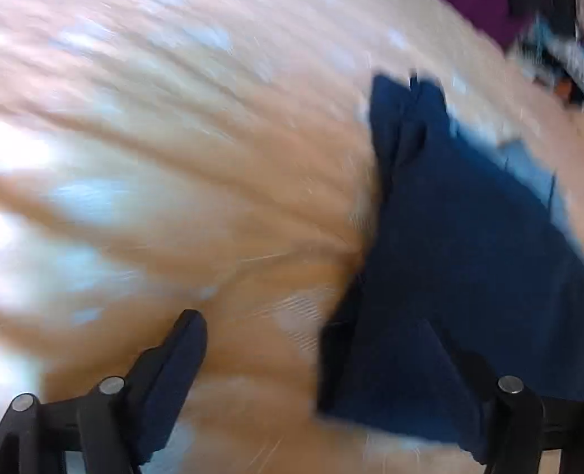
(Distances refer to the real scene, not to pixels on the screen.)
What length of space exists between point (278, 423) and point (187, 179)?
3.89 inches

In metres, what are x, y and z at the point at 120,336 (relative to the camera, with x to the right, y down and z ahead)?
(-0.054, 0.031, 0.096)

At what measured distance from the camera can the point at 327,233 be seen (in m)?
0.162

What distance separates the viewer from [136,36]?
158mm

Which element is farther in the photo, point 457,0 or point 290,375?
point 457,0

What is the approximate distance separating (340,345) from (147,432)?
3.52 inches

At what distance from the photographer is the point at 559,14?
0.939 m

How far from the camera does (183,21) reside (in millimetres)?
183

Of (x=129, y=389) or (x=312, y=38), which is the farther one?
(x=312, y=38)

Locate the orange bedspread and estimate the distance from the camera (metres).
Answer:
[93, 134], 0.120 metres

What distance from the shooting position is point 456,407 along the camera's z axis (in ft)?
0.234

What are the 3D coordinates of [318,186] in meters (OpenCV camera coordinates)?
(0.014, -0.026, 0.174)

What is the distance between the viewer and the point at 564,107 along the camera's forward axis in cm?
105.7

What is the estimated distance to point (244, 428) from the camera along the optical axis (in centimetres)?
10.3

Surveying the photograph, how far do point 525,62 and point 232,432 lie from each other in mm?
1705

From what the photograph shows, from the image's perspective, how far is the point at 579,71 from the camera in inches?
39.29

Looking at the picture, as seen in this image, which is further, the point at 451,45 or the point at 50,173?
the point at 451,45

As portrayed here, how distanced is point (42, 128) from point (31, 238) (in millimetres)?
49
